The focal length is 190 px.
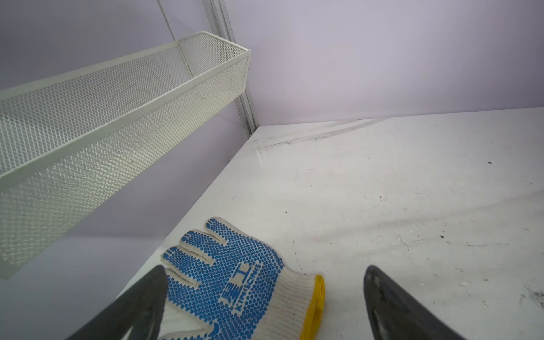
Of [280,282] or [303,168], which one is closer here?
[280,282]

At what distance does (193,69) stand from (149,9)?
9.7 centimetres

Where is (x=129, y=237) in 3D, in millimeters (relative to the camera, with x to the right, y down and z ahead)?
(-217, 96, 291)

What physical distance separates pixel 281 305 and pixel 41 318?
0.273 m

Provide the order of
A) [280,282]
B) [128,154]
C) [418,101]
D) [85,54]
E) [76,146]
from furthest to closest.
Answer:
1. [418,101]
2. [85,54]
3. [280,282]
4. [128,154]
5. [76,146]

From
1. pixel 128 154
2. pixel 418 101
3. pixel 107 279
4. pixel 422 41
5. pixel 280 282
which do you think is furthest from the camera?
pixel 418 101

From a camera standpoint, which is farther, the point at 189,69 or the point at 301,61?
the point at 301,61

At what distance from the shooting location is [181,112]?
0.207 meters

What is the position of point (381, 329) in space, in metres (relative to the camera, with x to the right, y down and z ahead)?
(0.046, 0.063, 0.085)

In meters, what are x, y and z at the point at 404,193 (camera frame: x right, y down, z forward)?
(0.171, 0.029, 0.256)

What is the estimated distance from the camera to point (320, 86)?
45.8 cm

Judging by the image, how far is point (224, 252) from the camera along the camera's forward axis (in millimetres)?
255

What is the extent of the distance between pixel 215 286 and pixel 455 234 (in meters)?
0.260

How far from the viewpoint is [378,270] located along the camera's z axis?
0.090 meters

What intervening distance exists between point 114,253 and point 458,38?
0.624 m

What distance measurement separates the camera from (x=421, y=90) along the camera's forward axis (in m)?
0.386

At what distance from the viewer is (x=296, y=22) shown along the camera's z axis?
40.4cm

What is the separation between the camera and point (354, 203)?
0.869ft

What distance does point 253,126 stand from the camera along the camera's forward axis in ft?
1.921

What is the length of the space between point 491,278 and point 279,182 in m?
0.252

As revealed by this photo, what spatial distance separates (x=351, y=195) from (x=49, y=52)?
0.396 meters

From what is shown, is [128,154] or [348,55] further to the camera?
[348,55]

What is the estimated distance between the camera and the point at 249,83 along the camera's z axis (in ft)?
1.729
